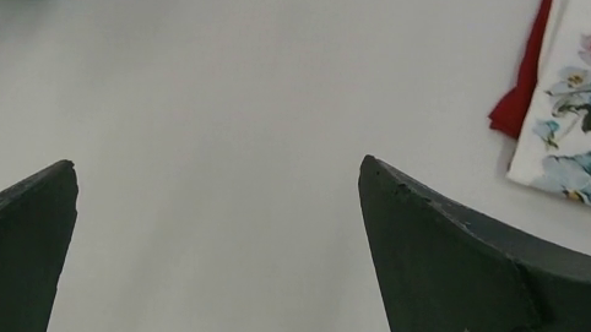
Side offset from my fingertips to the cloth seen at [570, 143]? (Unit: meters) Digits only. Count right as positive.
0.261
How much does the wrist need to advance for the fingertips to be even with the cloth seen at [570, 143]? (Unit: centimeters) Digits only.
12.8
